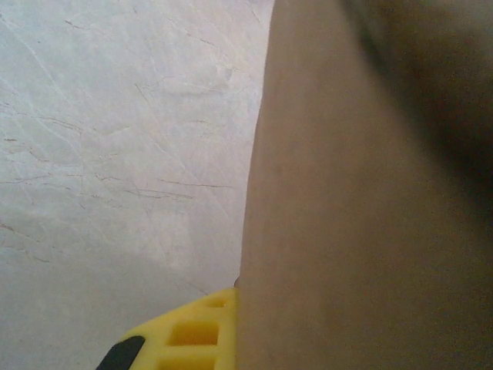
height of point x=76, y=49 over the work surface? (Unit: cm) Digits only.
0.0
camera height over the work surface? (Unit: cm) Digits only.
12.2
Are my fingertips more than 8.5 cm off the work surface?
no
